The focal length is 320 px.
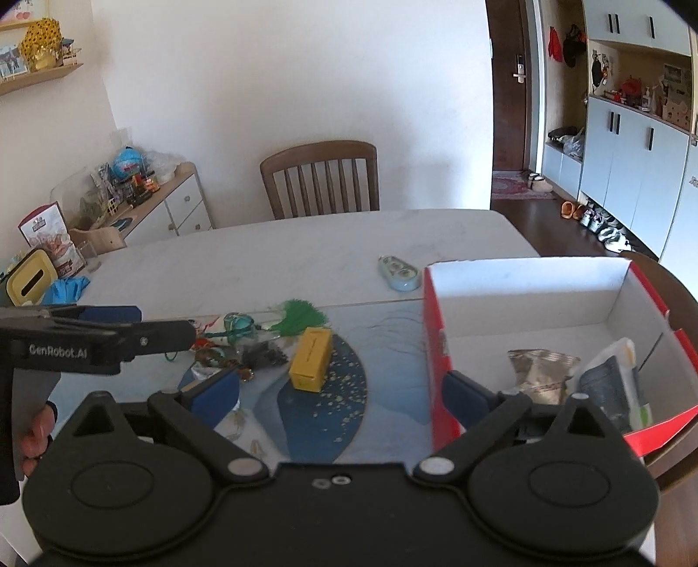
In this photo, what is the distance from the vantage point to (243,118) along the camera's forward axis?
113.2cm

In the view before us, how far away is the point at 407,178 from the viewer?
1300mm

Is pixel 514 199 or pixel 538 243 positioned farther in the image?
pixel 514 199

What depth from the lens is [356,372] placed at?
1.220 feet

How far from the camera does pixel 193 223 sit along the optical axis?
1.228m

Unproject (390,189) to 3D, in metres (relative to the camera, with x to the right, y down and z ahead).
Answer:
(0.204, -0.467, 1.338)

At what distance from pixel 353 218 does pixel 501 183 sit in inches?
98.47

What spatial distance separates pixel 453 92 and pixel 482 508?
1.382 metres

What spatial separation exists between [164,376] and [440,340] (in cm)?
36.8

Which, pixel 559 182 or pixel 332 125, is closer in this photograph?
pixel 332 125

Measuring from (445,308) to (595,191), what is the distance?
7.974ft

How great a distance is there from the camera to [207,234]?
72.3 centimetres

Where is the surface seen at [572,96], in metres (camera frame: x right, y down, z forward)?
(2.092, -1.837, 1.970)

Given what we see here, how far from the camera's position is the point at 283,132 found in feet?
3.862

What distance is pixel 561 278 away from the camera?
0.318 m

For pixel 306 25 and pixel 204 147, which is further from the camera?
pixel 204 147

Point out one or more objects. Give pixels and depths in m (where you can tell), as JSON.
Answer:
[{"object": "silver packet", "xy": [541, 371], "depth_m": 0.275}, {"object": "dark pouch", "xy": [611, 388], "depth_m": 0.241}, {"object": "wooden chair", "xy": [321, 179], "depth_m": 1.255}, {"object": "yellow tissue box", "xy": [31, 279]}]

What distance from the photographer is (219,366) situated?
1.147ft
